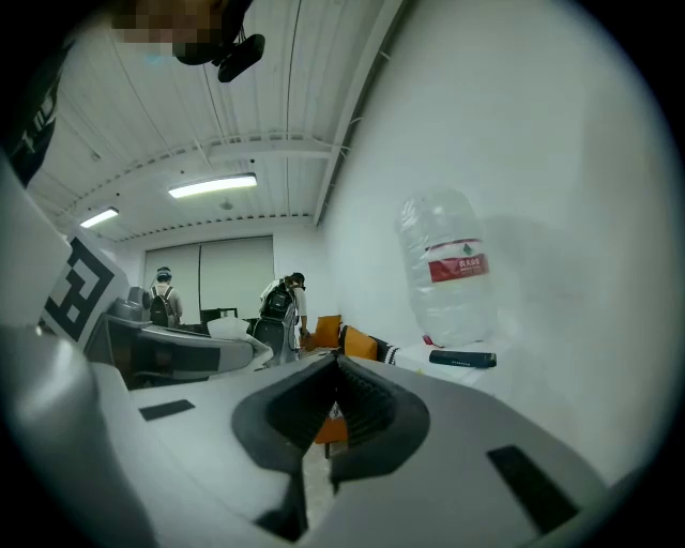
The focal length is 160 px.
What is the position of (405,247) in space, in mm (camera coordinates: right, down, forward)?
(208, -88, 506)

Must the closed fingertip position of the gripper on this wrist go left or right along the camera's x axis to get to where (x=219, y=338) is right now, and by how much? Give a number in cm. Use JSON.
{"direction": "left", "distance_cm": 11.2}

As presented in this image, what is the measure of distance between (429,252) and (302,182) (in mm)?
2566

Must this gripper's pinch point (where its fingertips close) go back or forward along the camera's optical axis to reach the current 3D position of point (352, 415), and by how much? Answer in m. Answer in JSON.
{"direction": "back", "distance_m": 0.025}

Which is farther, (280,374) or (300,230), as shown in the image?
(300,230)

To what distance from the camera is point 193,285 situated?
2.77m

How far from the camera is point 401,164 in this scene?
859 mm

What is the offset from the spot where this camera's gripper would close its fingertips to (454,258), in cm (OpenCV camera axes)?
(29.6, -9.5, 25.9)

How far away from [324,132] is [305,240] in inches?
83.47

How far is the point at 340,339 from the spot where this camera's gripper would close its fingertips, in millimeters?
2121

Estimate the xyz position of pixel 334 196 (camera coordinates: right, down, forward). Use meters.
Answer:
(-0.109, -1.212, 2.358)

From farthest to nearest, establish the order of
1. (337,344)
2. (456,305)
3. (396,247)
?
(337,344), (396,247), (456,305)

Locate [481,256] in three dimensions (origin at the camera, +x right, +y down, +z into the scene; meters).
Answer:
(0.376, -0.050, 0.356)

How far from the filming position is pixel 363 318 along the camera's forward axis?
1628mm

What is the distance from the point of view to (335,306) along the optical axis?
2945mm

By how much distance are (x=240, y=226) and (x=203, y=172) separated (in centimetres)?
153.5

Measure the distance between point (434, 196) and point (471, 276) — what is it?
0.25 m

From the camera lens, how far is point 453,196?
1.278ft

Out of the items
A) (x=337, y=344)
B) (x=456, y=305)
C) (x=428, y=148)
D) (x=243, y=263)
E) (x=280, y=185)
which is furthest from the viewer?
(x=243, y=263)

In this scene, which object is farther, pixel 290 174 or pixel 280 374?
pixel 290 174

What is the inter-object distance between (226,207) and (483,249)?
2.81 metres

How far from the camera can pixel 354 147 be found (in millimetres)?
1483

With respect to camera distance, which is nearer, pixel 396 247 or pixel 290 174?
pixel 396 247

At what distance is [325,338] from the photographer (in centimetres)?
215.5

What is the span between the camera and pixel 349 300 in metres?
2.02

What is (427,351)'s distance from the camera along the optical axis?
446 millimetres

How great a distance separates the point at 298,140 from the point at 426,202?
1950 millimetres
